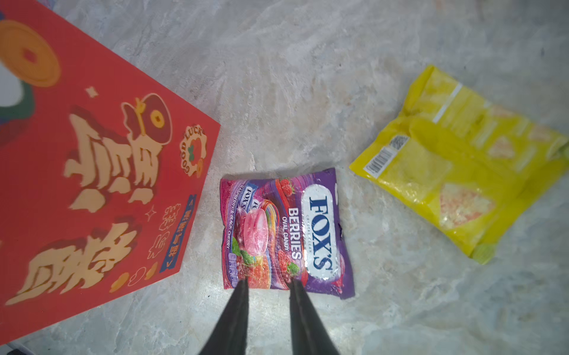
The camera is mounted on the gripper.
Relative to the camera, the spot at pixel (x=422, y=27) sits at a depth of 235 millimeters.
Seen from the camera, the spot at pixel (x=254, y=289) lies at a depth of 257 millimeters.
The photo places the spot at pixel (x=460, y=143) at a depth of 186 millimeters.
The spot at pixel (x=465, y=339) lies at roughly 199 millimeters from the camera.
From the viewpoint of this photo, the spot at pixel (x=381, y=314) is 219 millimeters away.
